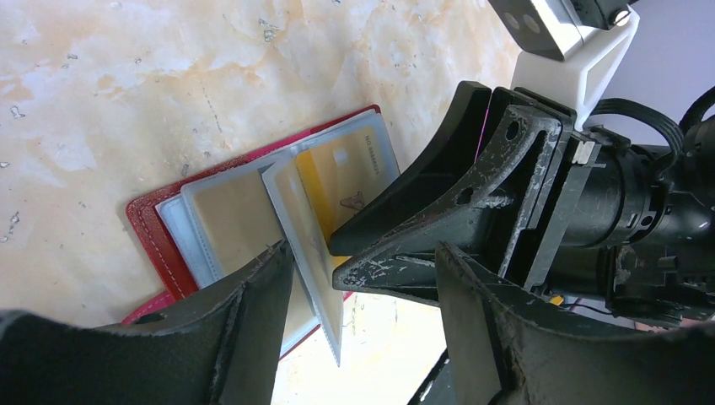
Question: Distance of the spot at 339,46 from the lens in centimetres? Roughly is fine. Leave out the unit.
Answer: 23

Question: Could you estimate how far the spot at 274,225 is from the camera in centimetres? Roughly is fine. Leave out the unit.
Answer: 20

Question: Tell me the distance from the viewpoint to the spot at 278,41. Give it in centimetres. Roughly is fine. Leave out the unit.
Answer: 20

Question: In this picture, how far from the camera is the spot at 438,372 in centimetres? Roughly is fine. Leave out the unit.
Answer: 29

Question: Judging from the image, how far is the spot at 339,46 from the spot at 572,264 in centimetres? Roughly is fine. Leave out the unit.
Answer: 32

Question: Give me the direct distance from the spot at 274,225 to the spot at 278,41. Give it in centimetres. Roughly is fine. Leave out the unit.
Answer: 10

